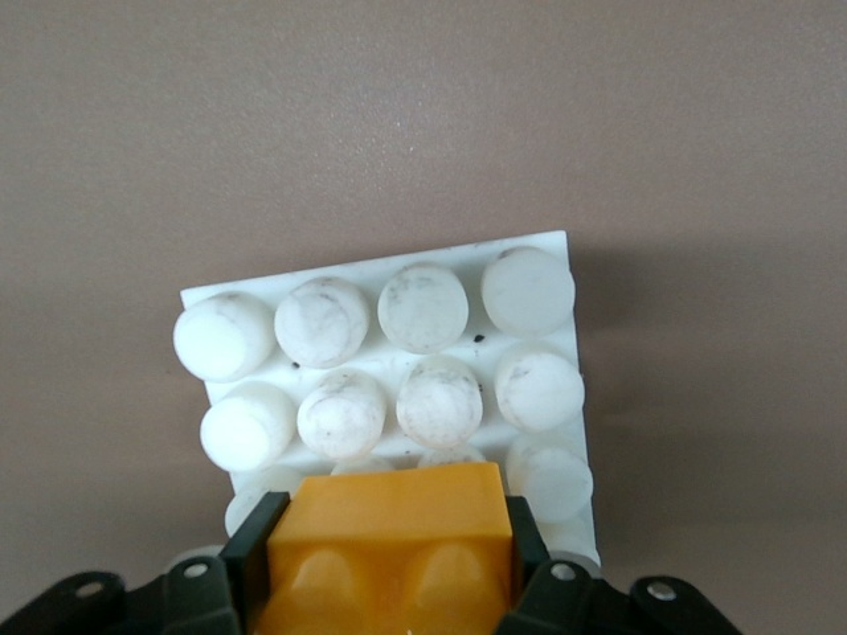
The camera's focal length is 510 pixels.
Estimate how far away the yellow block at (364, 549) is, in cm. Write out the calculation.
Actual size ≈ 5.9 cm
Opposite edges: (267, 549), (512, 549)
Size in pixels = 512 - 267 = 245 px
Depth = focal length · actual size / size in pixels = 510 · 5.9 / 245 = 12.3 cm
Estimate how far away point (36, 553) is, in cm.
19.8
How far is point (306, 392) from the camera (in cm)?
17.4
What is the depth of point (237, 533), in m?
0.130
